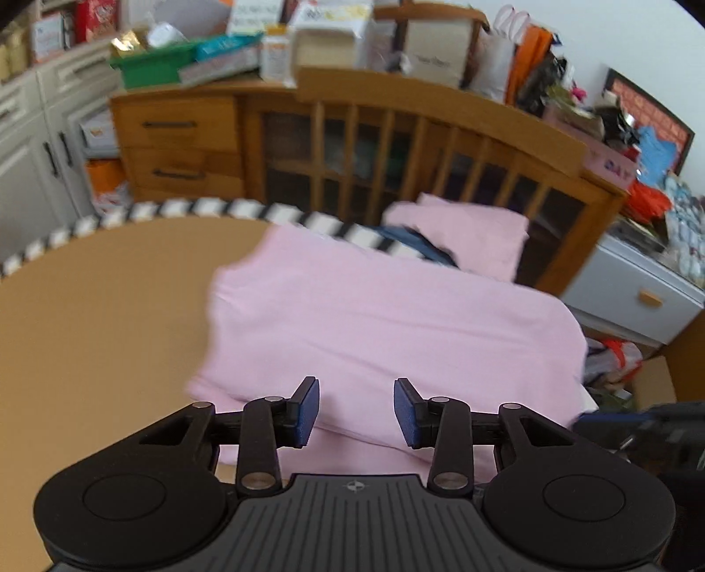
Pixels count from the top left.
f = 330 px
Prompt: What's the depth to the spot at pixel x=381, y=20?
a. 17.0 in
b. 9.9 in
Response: a. 17.0 in

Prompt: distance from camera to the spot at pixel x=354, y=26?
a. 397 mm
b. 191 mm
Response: a. 397 mm

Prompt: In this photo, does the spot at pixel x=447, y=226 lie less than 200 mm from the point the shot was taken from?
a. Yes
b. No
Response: b. No

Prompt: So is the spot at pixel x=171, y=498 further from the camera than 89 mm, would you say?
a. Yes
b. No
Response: b. No

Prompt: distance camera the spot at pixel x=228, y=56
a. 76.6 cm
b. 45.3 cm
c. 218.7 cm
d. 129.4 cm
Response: b. 45.3 cm

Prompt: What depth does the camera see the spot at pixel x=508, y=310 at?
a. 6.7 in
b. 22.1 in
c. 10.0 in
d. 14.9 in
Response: c. 10.0 in

